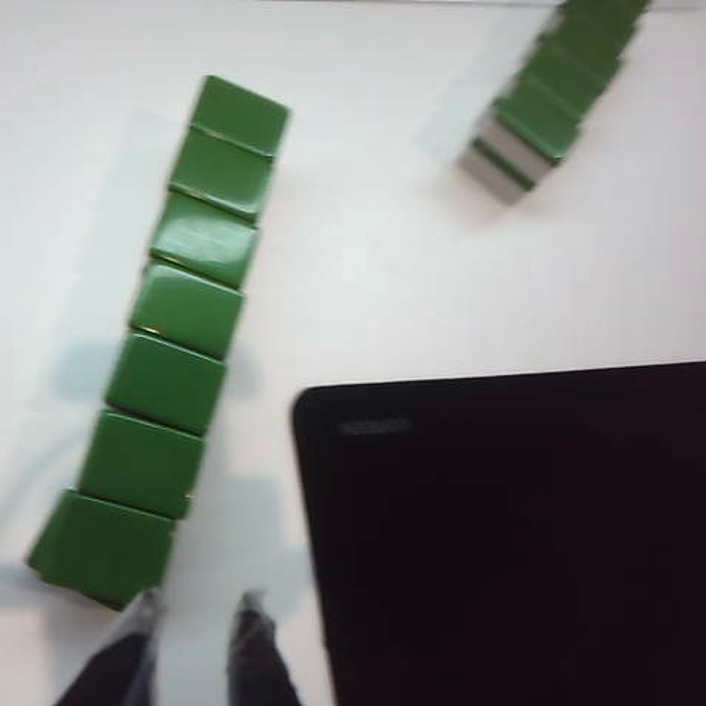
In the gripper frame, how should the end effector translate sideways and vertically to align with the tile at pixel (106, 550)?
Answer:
0.049 m left / 0.103 m down
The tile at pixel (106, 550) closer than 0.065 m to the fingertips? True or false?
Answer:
false
